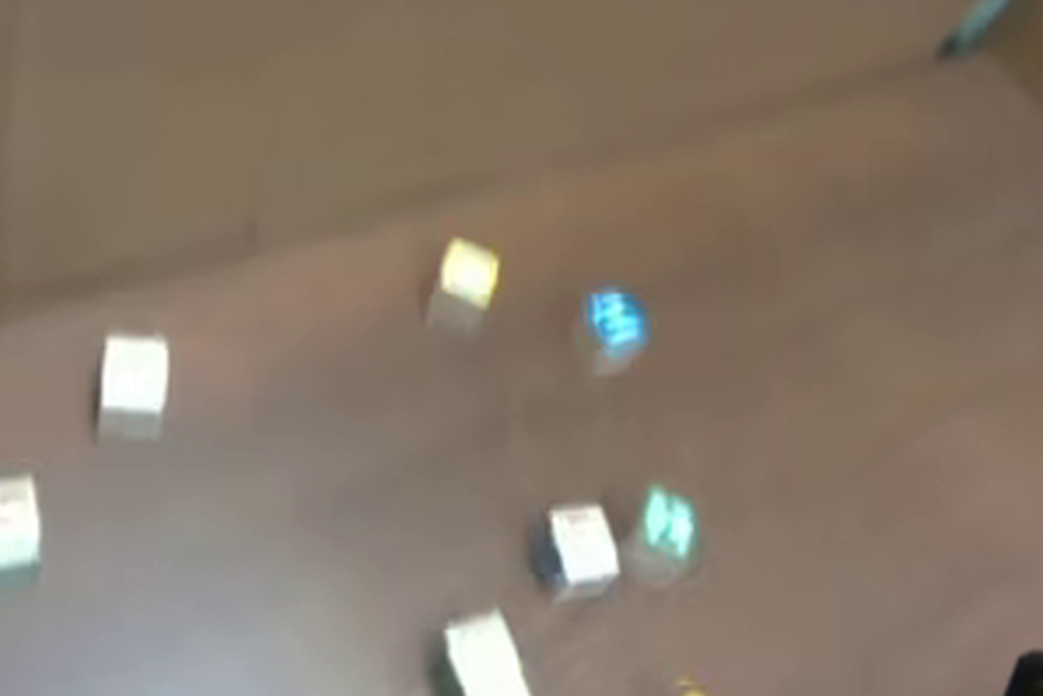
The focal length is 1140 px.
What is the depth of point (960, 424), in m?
0.736
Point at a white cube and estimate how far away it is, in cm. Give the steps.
Pixel: (134, 372)
Endpoints: (133, 337), (133, 435)
Size in pixels = 435 - 337 = 98 px
Physical size ≈ 4.9 cm
Depth = focal length * physical size / size in pixels = 1140 * 4.9 / 98 = 57.0 cm
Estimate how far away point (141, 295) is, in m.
0.630
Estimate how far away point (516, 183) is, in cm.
76.1
